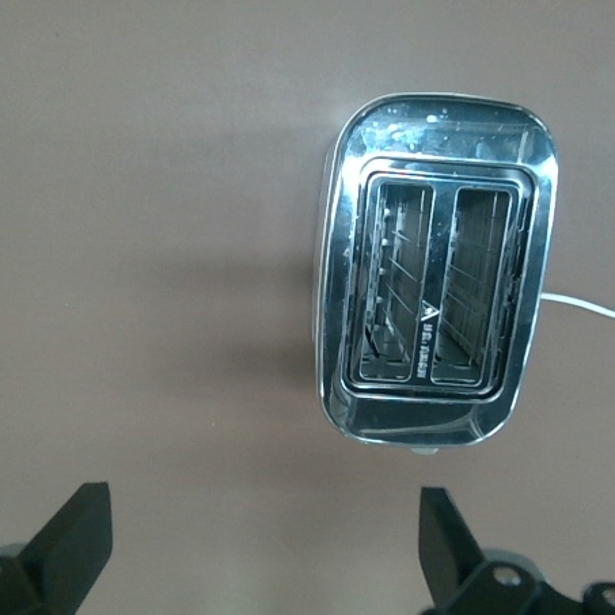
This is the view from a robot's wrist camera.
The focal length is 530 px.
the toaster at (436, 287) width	15.7 centimeters
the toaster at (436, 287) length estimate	25.0 centimeters
